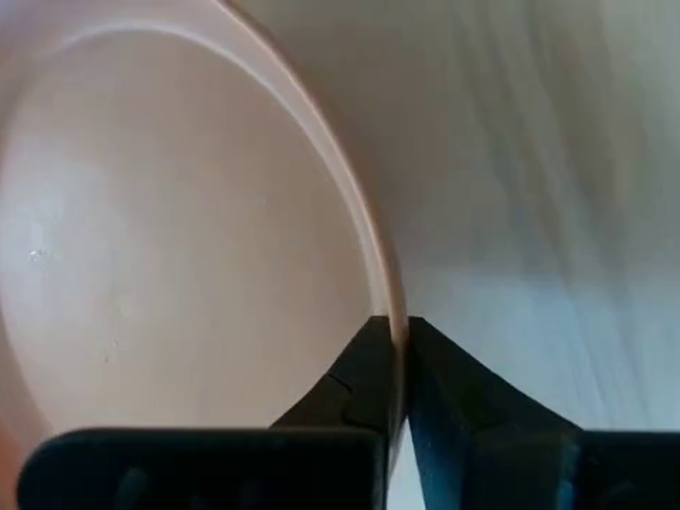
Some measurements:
Prompt: How do point [614, 391] and point [24, 350] compare, which is closer to the camera?
Response: Point [614, 391], by the look of it.

Prompt: how much further back is point [483, 318] compared to point [639, 114]
Response: My estimate is 31 mm.

Prompt: Estimate how far from the lens point [434, 319] is.
Response: Approximately 136 mm.

Prompt: Estimate the distance between the camera and point [472, 475].
Response: 60 mm.

